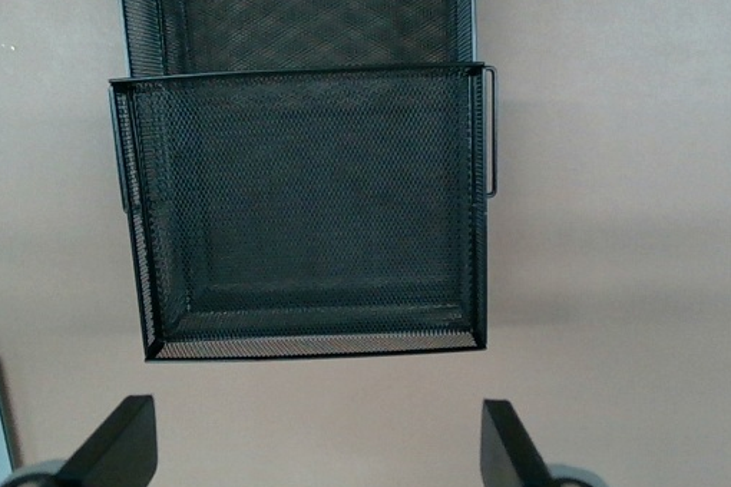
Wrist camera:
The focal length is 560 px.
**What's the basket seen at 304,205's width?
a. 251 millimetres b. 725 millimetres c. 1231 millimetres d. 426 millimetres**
a. 251 millimetres

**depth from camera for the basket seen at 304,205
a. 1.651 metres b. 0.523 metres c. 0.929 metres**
b. 0.523 metres

